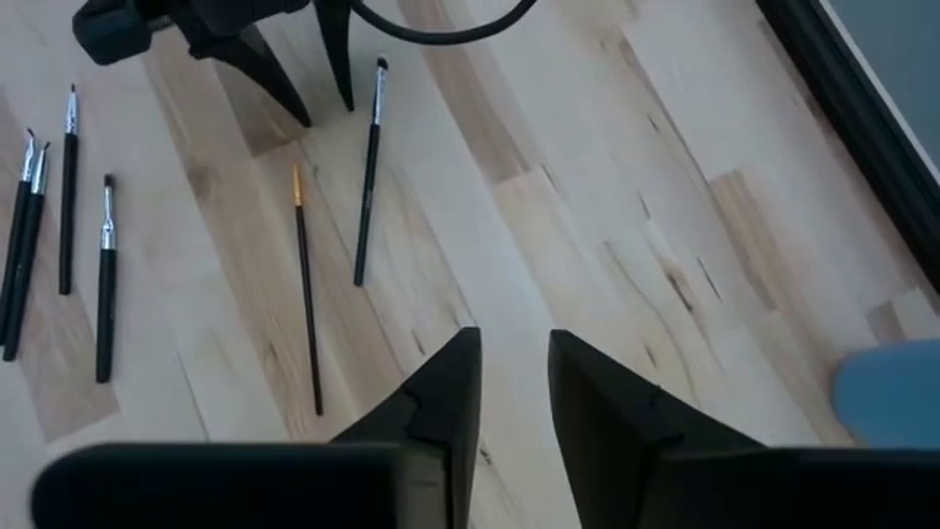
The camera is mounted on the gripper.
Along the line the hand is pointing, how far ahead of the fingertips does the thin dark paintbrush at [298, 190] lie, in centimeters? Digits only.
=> 21.0
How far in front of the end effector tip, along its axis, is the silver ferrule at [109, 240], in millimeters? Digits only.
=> 190
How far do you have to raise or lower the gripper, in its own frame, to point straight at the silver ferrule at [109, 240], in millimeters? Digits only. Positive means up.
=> -34
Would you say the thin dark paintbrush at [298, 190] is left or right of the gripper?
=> left
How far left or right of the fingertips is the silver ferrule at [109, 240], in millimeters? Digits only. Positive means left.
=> 240
